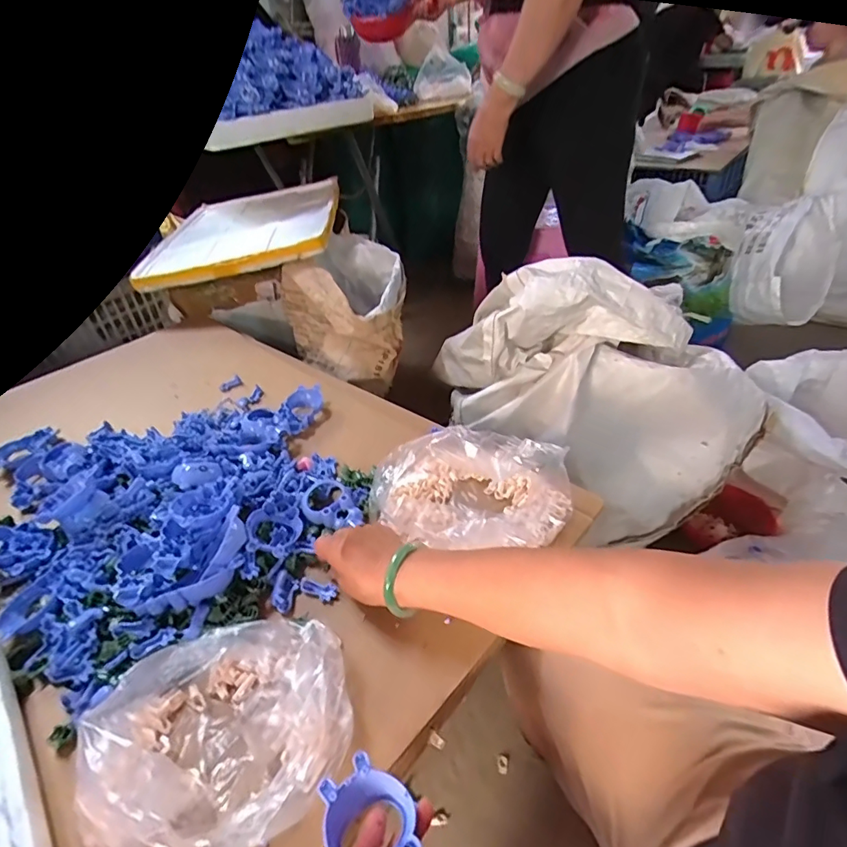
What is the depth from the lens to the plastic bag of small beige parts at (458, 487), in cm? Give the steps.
Edges: (370, 488), (571, 487)
Actual size across the line of sight ≈ 22.8 cm
Apparent size = √((571 − 370)² + (488 − 487)²) = 201 px
Focal length ≈ 490 px
Depth = focal length × actual size ÷ apparent size = 490 × 22.8 ÷ 201 = 55.6 cm
